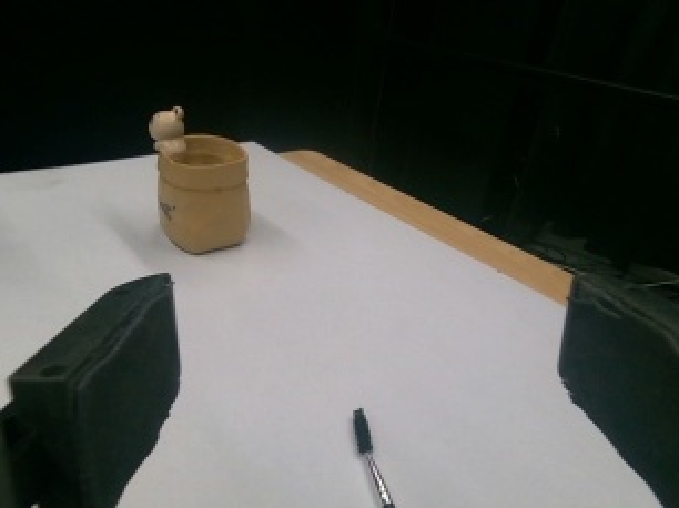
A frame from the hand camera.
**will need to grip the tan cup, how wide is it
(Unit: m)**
About 0.070 meters

